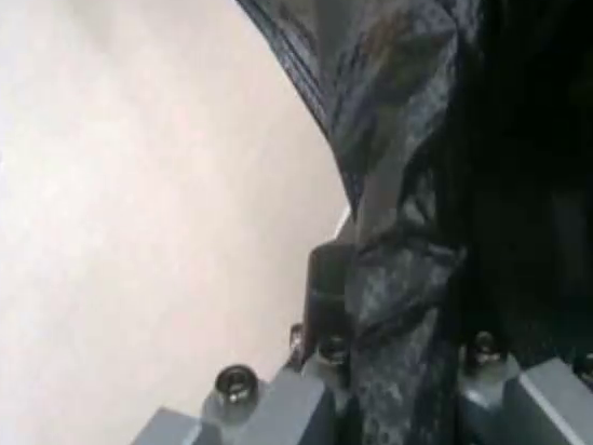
Pixel (x=35, y=342) and pixel (x=266, y=272): which is further from the camera?
=> pixel (x=266, y=272)
i need the depth for pixel (x=172, y=347)
(Unit: millimeters) A rough figure will do. Digits only.
=> 444
Kindly provide the distance between pixel (x=35, y=342) and pixel (x=172, y=347). (Unit: millimeters) A rough figure will do. Digits only.
=> 99
How far does pixel (x=58, y=325) lie from the point of view of this shot, in millimeters? A rough figure will do. Digits only.
=> 395
how far away is pixel (x=172, y=153) from pixel (x=99, y=94)
(Unit: millimeters) A rough figure will do. Digits only.
=> 58
How far away does pixel (x=193, y=89) sit from the point where this was shot, in millimeters? A rough figure will do. Digits only.
=> 377
